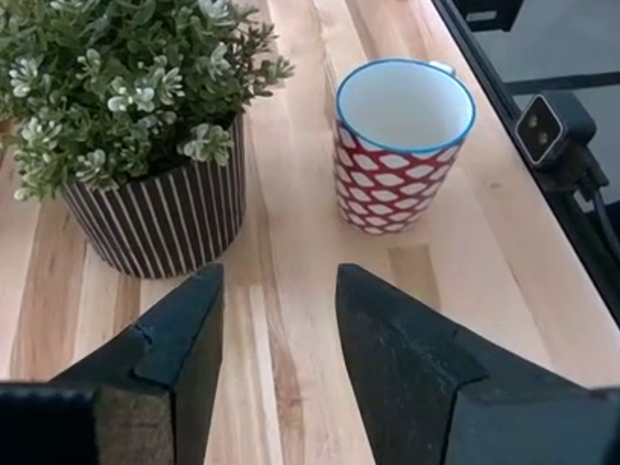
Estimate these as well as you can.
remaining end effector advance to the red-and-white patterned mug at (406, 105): 24.2 cm
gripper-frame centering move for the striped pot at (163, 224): left by 6.0 cm, down by 6.3 cm
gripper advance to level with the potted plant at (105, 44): 14.5 cm
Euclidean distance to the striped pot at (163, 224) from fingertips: 20.5 cm
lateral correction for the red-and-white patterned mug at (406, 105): right
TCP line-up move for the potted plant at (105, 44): left by 7.5 cm, up by 4.6 cm
